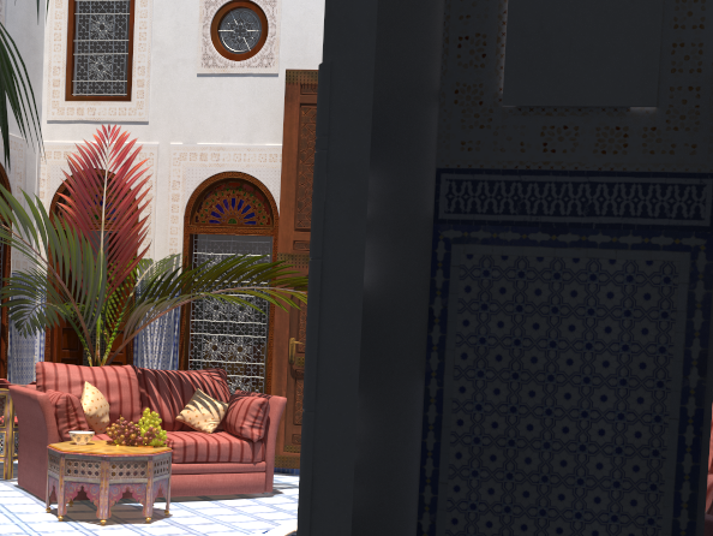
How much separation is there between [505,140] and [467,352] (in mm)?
368

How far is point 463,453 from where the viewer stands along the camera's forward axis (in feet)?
5.91

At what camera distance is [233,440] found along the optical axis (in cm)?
561

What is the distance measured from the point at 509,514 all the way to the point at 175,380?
4.31 m

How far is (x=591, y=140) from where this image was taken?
70.6 inches

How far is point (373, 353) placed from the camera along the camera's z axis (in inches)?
73.6

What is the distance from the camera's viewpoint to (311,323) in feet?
5.20

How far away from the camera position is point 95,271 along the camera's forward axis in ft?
19.3

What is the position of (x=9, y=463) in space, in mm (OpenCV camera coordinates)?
(-1950, 1096, 5886)

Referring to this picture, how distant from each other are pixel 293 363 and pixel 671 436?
196 inches

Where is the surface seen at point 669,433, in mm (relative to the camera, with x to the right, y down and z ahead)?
(523, 275, 1722)

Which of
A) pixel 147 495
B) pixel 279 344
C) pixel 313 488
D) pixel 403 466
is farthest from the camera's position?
pixel 279 344

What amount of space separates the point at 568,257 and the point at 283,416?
195 inches

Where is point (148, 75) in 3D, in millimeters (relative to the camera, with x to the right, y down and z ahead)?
(-1347, -1232, 7085)

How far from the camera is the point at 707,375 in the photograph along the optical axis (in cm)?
169

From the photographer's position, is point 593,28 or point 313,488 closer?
point 313,488

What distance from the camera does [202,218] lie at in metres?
6.94

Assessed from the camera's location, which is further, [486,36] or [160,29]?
[160,29]

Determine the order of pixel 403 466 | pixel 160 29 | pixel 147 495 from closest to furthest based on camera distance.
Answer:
pixel 403 466, pixel 147 495, pixel 160 29

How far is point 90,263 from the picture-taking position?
19.2 ft

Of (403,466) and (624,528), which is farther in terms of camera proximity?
(403,466)

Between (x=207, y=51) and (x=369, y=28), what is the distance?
18.3ft

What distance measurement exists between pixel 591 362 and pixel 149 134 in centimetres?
567
